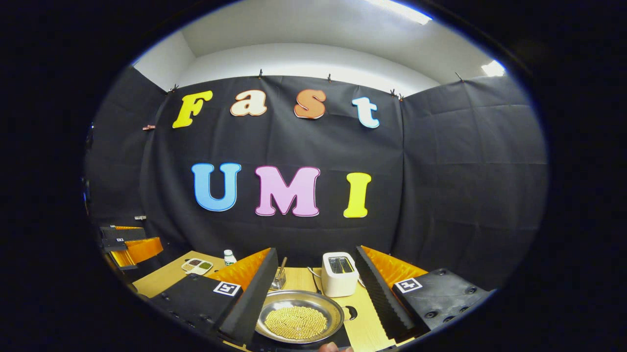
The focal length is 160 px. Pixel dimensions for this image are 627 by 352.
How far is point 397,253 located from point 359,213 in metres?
0.488

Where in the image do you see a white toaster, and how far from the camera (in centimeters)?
[338, 274], 47.7 centimeters

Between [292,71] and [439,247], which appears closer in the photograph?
[439,247]

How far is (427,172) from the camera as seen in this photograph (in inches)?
33.17

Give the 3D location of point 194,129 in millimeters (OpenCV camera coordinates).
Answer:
(-794, -381, 765)

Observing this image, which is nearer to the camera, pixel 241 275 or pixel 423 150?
pixel 241 275

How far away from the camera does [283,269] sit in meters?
0.592

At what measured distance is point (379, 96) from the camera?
104.8 centimetres

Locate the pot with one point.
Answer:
(298,322)

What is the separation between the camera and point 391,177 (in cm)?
99.5

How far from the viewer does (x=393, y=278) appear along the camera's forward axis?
0.242 feet

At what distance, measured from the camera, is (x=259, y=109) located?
881mm

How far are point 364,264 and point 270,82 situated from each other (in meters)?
1.229

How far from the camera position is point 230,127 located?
844 mm

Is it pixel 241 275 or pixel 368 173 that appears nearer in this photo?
pixel 241 275

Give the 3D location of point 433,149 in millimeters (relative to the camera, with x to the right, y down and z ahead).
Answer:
(794, -228, 810)

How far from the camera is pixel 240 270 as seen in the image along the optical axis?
0.296 ft

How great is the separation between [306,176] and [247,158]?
0.371 metres

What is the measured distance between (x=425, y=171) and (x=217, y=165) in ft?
4.365
